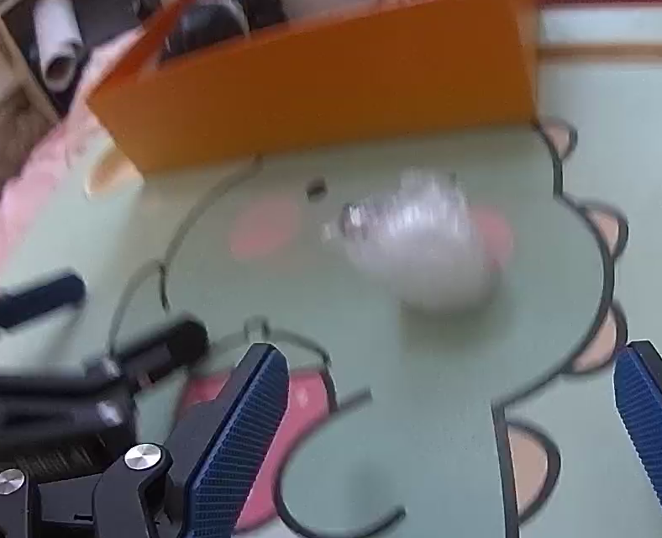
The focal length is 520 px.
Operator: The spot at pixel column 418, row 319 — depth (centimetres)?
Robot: Close to 16.9 centimetres.
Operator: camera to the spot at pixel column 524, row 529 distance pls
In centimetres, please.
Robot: It's about 11.5 centimetres away.
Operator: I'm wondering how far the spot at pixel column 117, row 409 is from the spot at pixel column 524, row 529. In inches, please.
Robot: 4.4 inches or so.
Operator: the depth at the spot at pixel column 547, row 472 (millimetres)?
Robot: 122 millimetres.
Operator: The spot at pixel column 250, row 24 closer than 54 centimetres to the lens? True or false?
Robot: true
